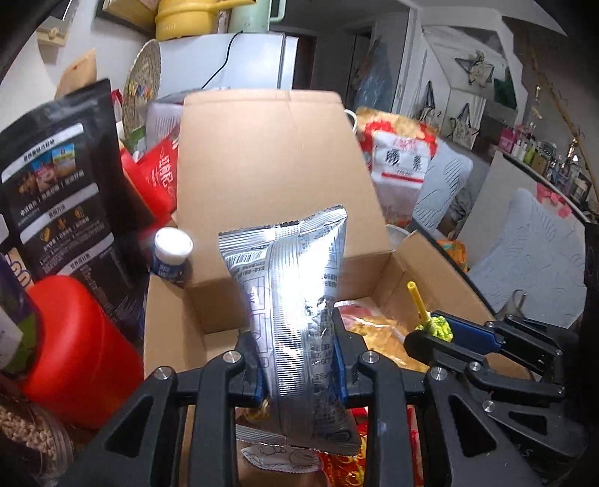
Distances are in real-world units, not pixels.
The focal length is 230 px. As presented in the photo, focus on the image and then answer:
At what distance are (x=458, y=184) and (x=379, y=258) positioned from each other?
406 mm

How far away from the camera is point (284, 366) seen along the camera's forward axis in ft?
0.237

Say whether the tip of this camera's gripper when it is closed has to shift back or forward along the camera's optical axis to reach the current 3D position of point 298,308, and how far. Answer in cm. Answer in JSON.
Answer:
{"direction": "back", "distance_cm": 4.7}

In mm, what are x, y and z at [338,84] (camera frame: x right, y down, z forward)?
(529, -2259, 2430)

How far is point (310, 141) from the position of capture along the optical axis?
25.7 centimetres

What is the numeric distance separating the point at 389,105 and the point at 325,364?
6.748ft

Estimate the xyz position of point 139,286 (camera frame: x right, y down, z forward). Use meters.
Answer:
(-0.168, 0.035, 0.199)

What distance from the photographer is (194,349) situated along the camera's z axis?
0.176 meters

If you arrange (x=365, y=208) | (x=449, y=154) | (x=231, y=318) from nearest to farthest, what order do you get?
(x=231, y=318), (x=365, y=208), (x=449, y=154)

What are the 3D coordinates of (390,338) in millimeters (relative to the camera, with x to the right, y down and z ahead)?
(86, 79, 192)

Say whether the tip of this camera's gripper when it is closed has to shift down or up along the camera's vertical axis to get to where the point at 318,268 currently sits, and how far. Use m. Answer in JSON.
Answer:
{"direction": "up", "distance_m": 0.029}

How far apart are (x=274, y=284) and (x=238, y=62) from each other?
84.2cm

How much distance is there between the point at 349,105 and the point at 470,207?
186.5 cm

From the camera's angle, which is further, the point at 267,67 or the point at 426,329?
the point at 267,67

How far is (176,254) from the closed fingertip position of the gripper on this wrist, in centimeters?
10.6

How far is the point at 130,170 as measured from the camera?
0.153 metres

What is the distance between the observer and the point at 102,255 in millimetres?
148

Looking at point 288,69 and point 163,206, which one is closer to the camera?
point 163,206

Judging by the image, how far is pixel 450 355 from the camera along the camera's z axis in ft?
0.311

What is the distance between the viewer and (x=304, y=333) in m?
0.078

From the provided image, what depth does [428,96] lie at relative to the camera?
1.411m

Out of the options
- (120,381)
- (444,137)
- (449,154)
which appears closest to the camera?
(120,381)

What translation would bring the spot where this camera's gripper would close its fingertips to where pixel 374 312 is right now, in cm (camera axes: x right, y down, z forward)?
(10.4, 4.6, 16.5)

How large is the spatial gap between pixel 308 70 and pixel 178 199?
12.364ft

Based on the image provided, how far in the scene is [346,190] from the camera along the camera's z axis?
0.841ft

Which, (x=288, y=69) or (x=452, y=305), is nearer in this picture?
(x=452, y=305)
